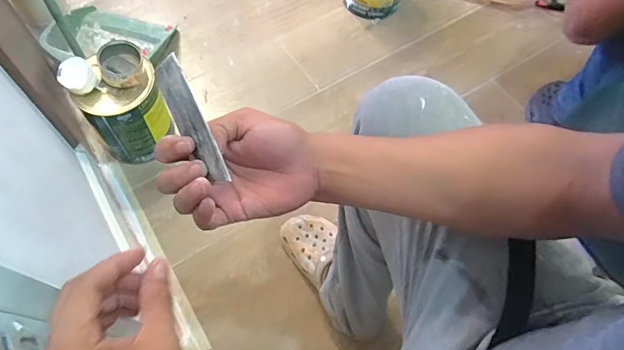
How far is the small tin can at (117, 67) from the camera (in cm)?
80.8
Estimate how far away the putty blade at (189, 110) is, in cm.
33.2
